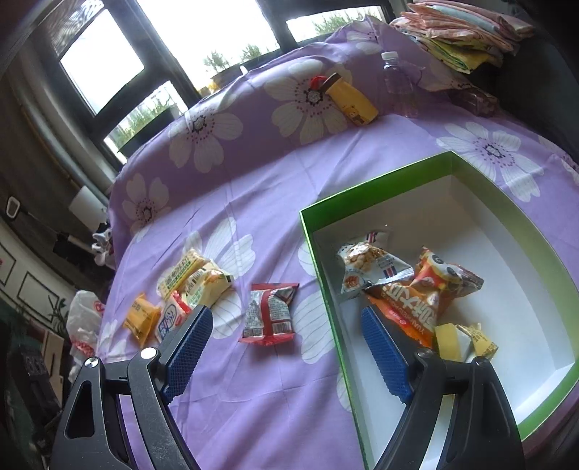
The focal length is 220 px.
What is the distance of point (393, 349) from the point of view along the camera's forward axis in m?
0.075

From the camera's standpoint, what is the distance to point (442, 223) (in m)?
0.223

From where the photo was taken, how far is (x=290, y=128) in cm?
49.4

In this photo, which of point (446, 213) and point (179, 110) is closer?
point (446, 213)

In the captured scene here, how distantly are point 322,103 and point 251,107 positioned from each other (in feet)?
0.579

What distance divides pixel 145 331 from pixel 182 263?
141 mm

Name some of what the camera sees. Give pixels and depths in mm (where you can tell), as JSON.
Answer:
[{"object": "clear water bottle", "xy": [396, 77]}, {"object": "yellow bottle", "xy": [349, 97], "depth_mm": 409}, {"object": "green box", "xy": [325, 285]}, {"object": "white plastic bag", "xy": [84, 321]}]

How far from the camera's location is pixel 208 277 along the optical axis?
0.302 metres

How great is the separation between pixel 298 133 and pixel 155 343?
544mm

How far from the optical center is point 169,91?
0.890 meters

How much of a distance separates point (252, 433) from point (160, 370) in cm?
17.8

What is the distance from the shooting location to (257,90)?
452 mm

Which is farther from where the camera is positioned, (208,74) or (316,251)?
(208,74)

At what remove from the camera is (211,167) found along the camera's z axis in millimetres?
544

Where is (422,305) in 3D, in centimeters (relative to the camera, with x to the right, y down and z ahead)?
(10.4, 4.5, 14.4)

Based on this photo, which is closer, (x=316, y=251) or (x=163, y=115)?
(x=316, y=251)

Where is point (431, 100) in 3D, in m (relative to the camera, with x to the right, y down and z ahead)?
(0.377, -0.384, 0.396)

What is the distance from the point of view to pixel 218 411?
196 mm
